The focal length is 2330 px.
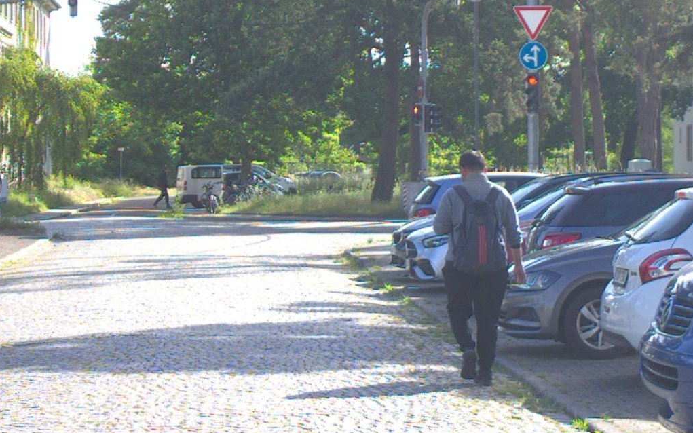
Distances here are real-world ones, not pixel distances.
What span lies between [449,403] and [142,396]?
2066 mm

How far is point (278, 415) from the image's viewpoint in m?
14.5

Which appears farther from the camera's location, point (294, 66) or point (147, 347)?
point (294, 66)

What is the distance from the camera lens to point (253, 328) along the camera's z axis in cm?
2225

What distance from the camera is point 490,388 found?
1716 cm

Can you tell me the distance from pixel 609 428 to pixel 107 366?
4.65 meters

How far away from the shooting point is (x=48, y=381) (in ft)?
54.5

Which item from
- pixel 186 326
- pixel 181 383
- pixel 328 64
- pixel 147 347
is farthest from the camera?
pixel 328 64

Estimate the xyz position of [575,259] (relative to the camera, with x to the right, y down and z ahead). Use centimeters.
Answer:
(191, 36, 1960)

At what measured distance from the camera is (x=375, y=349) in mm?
20111

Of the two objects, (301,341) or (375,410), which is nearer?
(375,410)

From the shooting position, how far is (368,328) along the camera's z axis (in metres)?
22.9

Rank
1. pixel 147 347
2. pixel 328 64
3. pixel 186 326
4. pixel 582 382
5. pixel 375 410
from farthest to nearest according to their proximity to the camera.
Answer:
pixel 328 64 → pixel 186 326 → pixel 147 347 → pixel 582 382 → pixel 375 410

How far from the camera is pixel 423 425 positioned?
559 inches

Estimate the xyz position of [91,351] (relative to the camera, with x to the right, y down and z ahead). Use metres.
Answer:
(-2.12, 1.11, 19.24)

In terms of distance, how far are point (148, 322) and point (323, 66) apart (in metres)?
53.3

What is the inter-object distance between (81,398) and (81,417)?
1323 millimetres

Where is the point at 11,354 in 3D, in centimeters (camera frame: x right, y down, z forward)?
(-282, 115, 1949)

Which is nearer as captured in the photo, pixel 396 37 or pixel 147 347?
pixel 147 347

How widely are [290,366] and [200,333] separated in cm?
355

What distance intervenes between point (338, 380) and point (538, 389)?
1492mm

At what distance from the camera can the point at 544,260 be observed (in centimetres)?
2023

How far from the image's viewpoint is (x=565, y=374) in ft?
59.7
